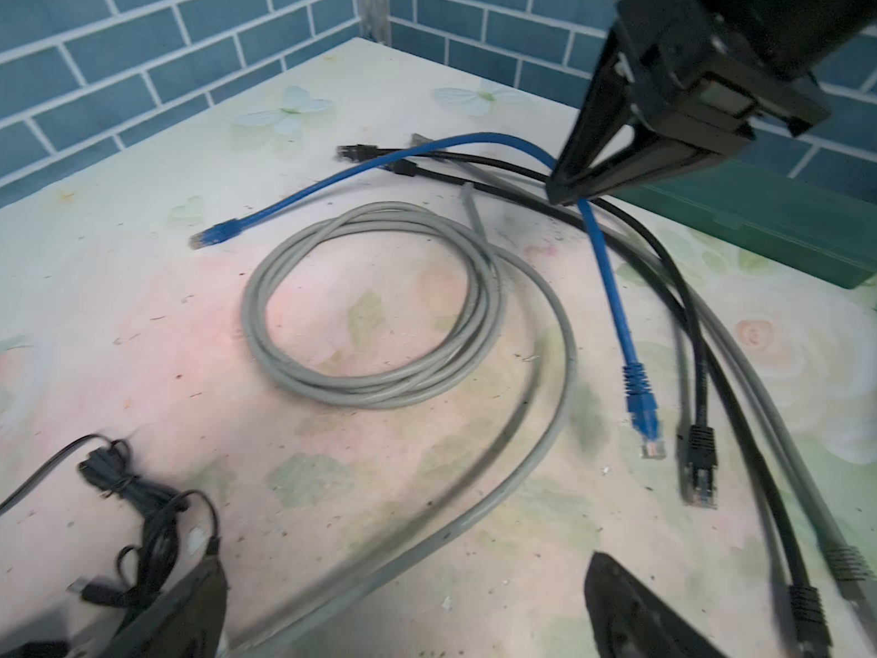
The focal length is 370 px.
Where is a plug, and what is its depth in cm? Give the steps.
Location: (700, 457)
Opposite edges: (700, 426), (700, 506)
Span in pixels = 506 - 426 = 80 px
Real span ~ 4.3 cm
Distance = focal length * real span / span in pixels = 370 * 4.3 / 80 = 19.9 cm
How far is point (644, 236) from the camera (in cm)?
30.9
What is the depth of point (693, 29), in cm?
12.4
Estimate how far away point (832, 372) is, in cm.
24.9
